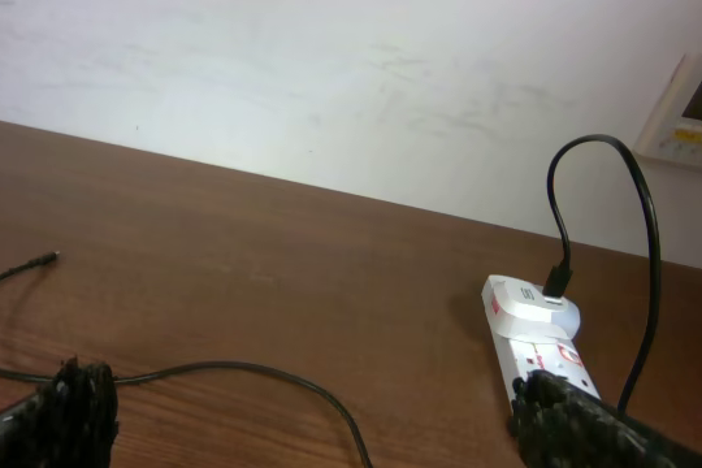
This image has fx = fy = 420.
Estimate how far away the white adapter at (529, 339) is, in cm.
33.4
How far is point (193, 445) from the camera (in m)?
0.256
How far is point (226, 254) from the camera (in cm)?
44.0
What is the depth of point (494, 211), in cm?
61.4
